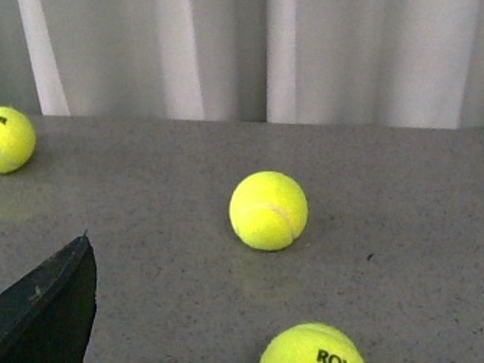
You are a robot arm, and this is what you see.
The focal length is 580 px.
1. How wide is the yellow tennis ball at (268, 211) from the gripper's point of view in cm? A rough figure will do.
approx. 7 centimeters
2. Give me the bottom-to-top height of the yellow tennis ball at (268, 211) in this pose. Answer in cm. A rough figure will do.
approx. 6 centimeters
